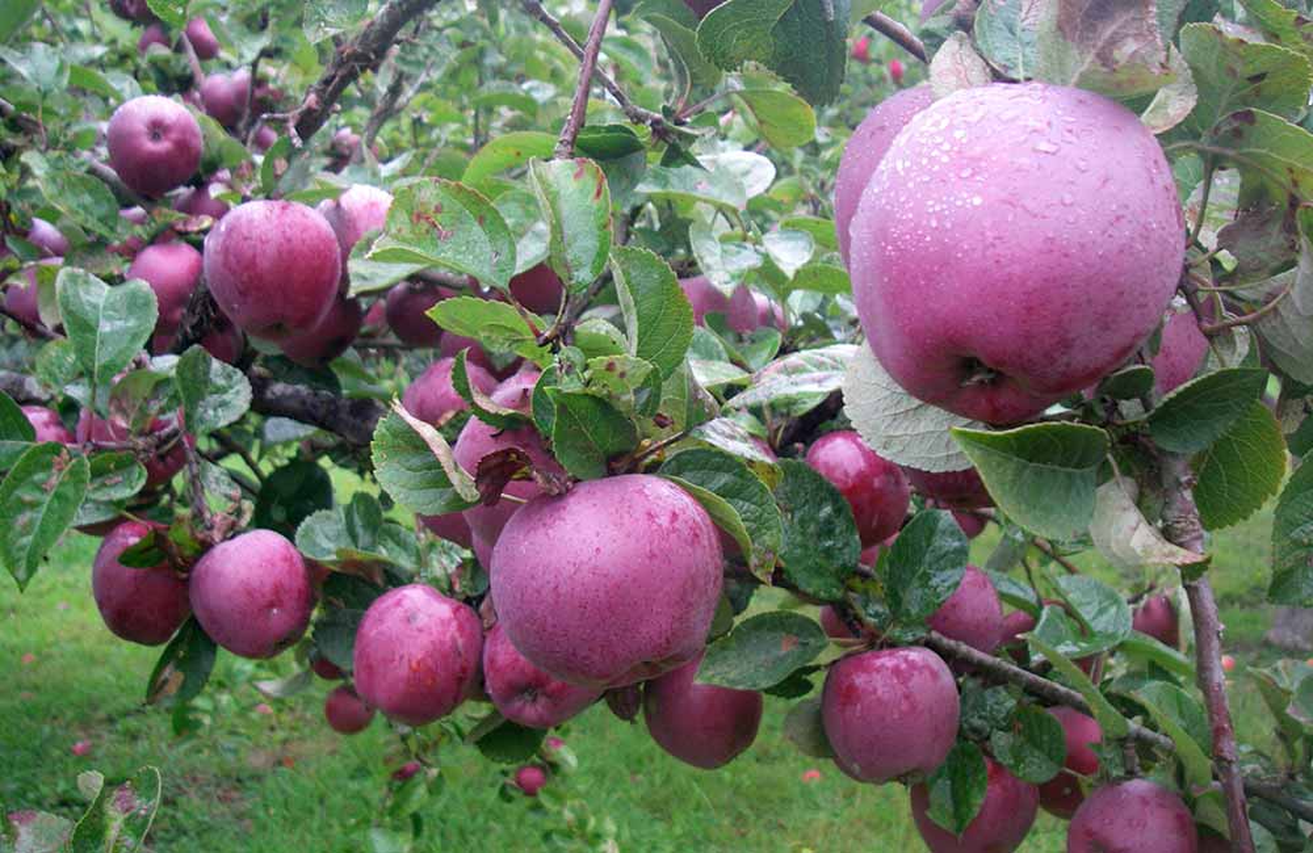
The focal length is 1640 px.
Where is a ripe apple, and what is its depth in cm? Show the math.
Location: (1024, 253)
Opposite edges: (898, 382), (1132, 114)
Span in pixels = sqrt((1132 - 898)**2 + (382 - 114)**2) = 356 px
Actual span ~ 8.8 cm
Distance from the camera = focal length * actual span / span in pixels = 1640 * 8.8 / 356 = 40.5 cm
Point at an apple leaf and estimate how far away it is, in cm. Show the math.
Location: (762, 651)
Opposite edges: (697, 675), (821, 630)
Span in pixels = sqrt((821 - 697)**2 + (675 - 630)**2) = 132 px
Actual span ~ 4.8 cm
Distance from the camera = focal length * actual span / span in pixels = 1640 * 4.8 / 132 = 59.6 cm
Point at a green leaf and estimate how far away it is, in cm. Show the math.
Location: (1040, 473)
Opposite edges: (953, 436), (1094, 495)
Span in pixels = sqrt((1094 - 953)**2 + (495 - 436)**2) = 153 px
Actual span ~ 4.0 cm
Distance from the camera = focal length * actual span / span in pixels = 1640 * 4.0 / 153 = 42.9 cm
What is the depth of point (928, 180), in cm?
41.0
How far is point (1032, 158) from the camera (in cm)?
40.3
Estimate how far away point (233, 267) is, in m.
0.71
